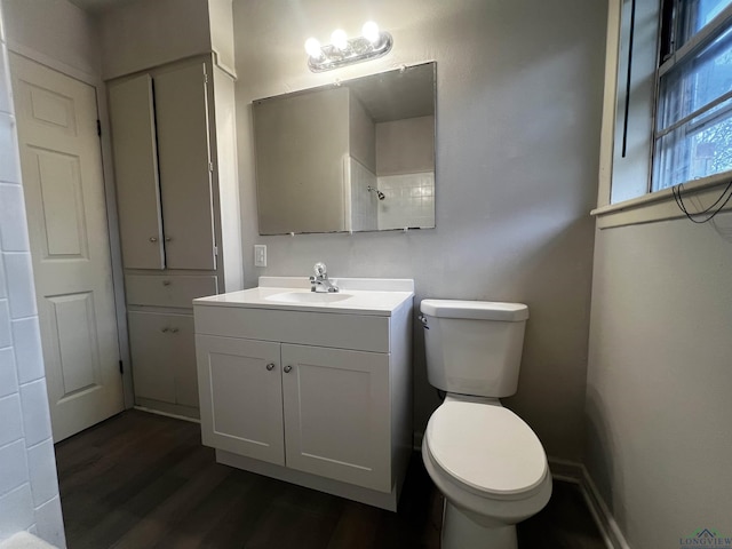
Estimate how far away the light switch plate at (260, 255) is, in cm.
174.3
